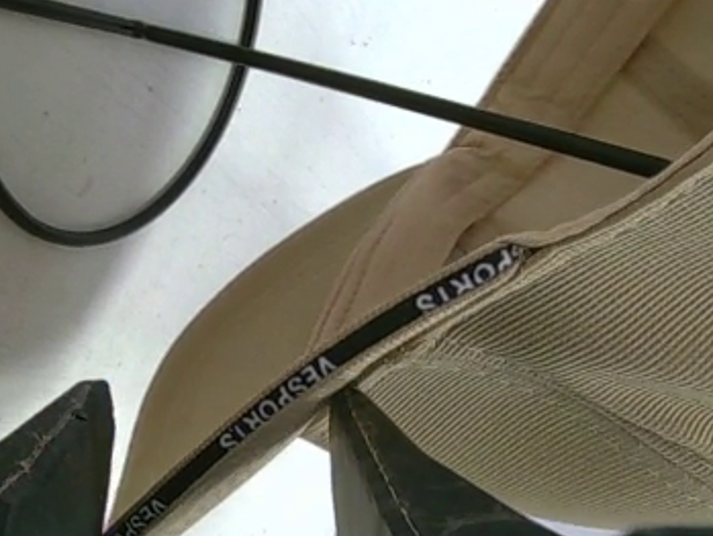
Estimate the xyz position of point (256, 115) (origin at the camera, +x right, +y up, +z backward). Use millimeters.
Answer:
(-44, 66, -353)

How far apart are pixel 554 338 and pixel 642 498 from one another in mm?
58

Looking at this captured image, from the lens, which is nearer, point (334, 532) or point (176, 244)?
point (176, 244)

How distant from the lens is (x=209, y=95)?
31.3cm

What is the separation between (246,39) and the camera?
0.321 metres

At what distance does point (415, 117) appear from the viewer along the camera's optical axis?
1.795ft

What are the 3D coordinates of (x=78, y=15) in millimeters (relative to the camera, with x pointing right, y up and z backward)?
(-81, 74, -230)

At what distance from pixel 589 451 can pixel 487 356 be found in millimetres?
38

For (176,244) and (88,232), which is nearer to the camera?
(88,232)

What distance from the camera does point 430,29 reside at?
509 millimetres

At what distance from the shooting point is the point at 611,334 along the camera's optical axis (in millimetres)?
147

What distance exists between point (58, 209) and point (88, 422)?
15.0 cm

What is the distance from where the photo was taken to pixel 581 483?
179mm

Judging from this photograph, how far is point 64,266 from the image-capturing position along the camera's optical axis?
0.267 meters

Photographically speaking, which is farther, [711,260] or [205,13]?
[205,13]

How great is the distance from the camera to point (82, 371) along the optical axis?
0.299m

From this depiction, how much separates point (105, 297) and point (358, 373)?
190 millimetres

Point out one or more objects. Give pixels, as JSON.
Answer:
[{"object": "black wire stand", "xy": [223, 50]}]
